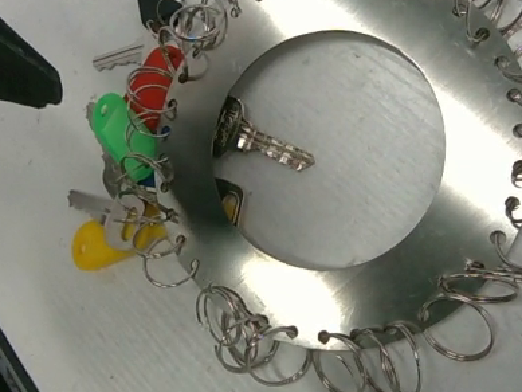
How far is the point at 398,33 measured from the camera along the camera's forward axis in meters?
0.18

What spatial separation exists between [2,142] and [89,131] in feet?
0.21

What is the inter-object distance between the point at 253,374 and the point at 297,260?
0.05 m

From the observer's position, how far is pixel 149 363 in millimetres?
224

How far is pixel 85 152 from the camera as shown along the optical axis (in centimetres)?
24.5

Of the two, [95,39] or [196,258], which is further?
[95,39]

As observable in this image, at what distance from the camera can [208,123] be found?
0.20 m

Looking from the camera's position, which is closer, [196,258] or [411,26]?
[411,26]

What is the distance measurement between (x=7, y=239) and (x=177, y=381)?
0.12 meters

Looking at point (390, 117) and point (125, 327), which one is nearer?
point (390, 117)

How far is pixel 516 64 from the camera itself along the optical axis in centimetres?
16.0

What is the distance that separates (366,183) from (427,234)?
0.03 meters

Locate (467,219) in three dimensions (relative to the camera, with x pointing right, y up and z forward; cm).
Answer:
(6.5, -0.7, 16.6)

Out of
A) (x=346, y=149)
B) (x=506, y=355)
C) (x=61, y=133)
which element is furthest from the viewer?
(x=61, y=133)

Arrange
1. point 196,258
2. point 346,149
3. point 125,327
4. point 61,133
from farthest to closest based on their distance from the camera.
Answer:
point 61,133 → point 125,327 → point 196,258 → point 346,149

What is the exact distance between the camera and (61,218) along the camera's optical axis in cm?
25.1

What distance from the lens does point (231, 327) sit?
0.674 feet

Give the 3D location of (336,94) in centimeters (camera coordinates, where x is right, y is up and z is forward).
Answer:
(2.7, 3.6, 18.8)

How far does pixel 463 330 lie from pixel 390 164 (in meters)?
0.06

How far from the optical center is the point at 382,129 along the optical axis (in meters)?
0.18

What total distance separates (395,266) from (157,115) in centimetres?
10.7

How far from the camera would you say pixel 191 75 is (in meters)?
0.21

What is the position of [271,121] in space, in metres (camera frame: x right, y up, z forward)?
(0.004, 0.028, 0.200)
